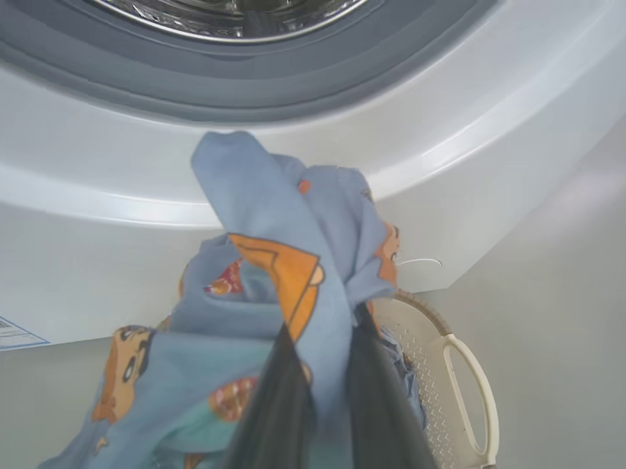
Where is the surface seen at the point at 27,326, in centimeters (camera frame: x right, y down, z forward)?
(-29.0, 9.3, 33.3)

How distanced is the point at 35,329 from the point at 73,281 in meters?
0.12

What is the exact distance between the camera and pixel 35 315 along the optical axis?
31.6 centimetres

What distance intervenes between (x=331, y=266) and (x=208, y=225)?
0.647ft

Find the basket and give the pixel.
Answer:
(469,390)

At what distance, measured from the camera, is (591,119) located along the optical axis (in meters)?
0.23

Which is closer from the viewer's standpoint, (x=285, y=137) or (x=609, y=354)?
(x=285, y=137)

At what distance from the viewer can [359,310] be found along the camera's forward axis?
3.33 inches

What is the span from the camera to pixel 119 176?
0.22 m

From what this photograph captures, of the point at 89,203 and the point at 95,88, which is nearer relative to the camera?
the point at 95,88

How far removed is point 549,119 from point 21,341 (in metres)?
0.55

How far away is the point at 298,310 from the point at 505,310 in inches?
21.68

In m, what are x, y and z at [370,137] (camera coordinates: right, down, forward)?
(0.042, -0.070, 0.236)

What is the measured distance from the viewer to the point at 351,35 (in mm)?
211

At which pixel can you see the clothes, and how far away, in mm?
[267,221], 84 mm

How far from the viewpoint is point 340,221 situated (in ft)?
0.30

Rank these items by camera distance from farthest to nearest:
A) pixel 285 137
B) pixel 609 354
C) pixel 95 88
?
pixel 609 354 > pixel 285 137 > pixel 95 88

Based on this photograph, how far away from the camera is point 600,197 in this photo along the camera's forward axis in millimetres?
707

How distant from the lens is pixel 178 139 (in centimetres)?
21.1
